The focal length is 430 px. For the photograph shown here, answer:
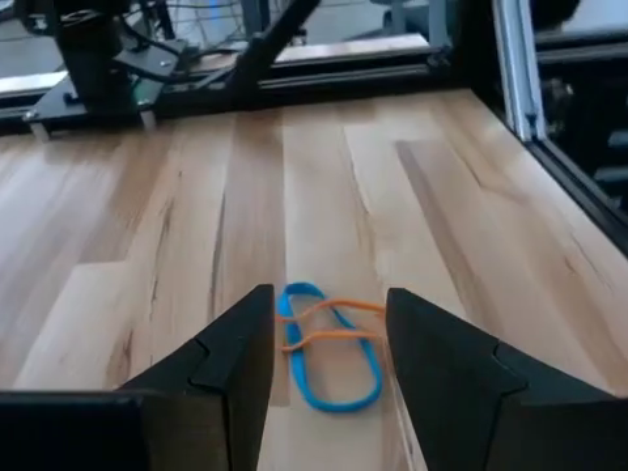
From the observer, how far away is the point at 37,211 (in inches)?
12.05

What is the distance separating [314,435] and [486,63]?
358 millimetres

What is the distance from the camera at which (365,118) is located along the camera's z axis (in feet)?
1.26

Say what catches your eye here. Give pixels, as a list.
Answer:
- orange rubber band (321, 326)
- blue rubber band (322, 360)

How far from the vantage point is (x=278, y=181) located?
313mm

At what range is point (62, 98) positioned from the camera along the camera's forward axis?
40.5 centimetres

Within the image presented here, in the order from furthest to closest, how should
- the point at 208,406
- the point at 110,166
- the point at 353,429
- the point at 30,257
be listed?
the point at 110,166
the point at 30,257
the point at 353,429
the point at 208,406

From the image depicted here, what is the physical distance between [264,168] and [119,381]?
0.19 metres

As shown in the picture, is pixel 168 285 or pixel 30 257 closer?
pixel 168 285

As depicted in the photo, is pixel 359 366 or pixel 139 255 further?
pixel 139 255

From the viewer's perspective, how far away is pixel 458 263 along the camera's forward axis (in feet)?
0.78

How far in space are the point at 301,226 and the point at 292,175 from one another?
0.06 meters

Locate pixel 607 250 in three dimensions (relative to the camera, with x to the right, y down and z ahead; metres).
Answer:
(0.160, 0.008, 0.237)

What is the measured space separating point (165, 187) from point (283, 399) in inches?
7.91

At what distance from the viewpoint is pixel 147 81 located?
0.42 metres

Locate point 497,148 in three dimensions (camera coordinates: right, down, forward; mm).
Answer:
(138, -66, 326)

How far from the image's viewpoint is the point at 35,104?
40.2 centimetres

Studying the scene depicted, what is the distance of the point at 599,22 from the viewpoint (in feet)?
1.49
